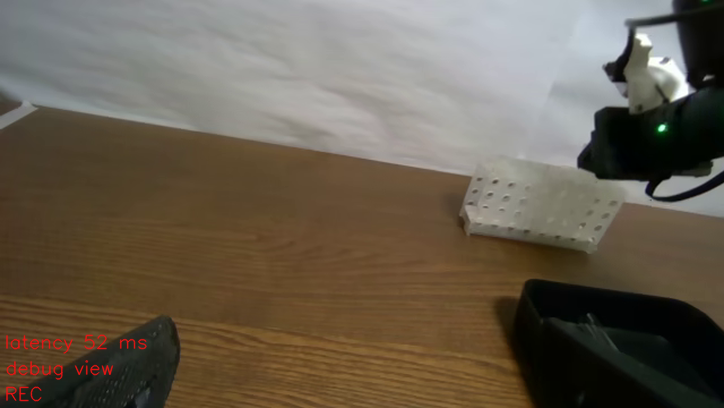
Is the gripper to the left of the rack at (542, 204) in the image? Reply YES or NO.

YES

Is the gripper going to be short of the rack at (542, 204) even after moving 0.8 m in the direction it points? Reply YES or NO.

NO

